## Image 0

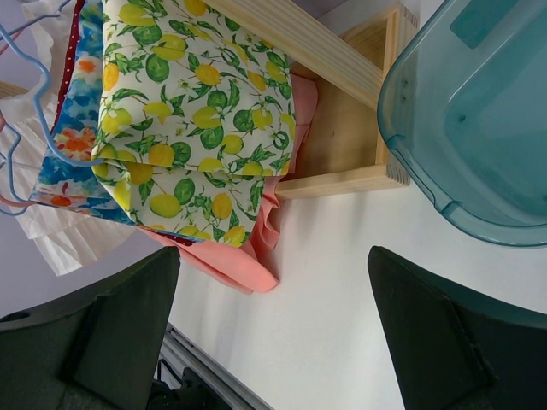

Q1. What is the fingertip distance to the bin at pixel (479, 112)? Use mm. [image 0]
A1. 338 mm

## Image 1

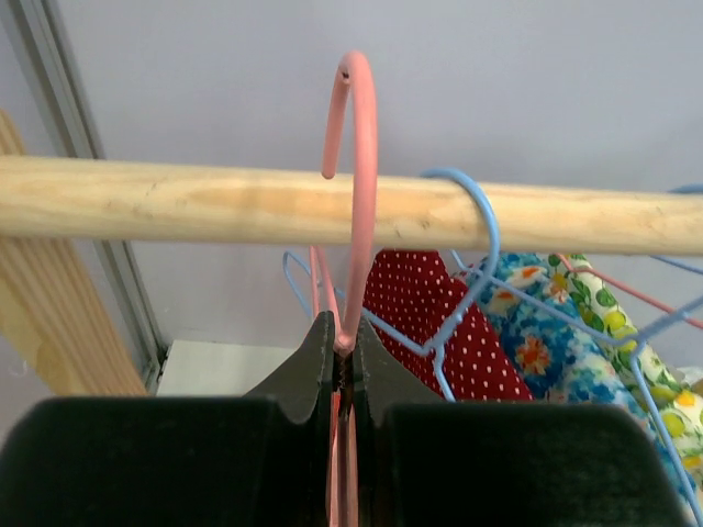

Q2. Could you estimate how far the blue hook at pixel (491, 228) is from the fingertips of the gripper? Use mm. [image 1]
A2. 61 mm

